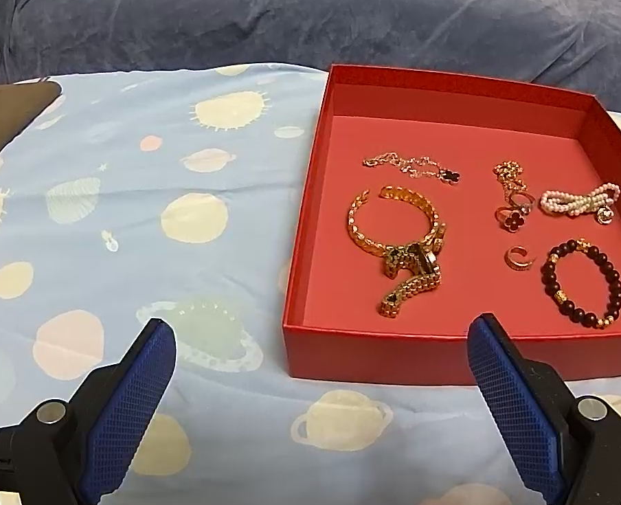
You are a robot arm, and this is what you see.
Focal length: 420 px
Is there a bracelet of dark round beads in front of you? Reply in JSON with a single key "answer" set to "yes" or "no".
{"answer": "yes"}
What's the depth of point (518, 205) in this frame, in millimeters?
273
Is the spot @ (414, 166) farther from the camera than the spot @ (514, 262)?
Yes.
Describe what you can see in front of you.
An open red box holding several pieces of jewellery, including gold-coloured items and beaded strands, sits on a light blue cloth printed with planets and suns. A dark blue-grey fabric runs along the back, and your two gripper fingers with blue textured pads reach in from the bottom of the view.
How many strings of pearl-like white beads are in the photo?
There is one bunch of pearl-like white beads.
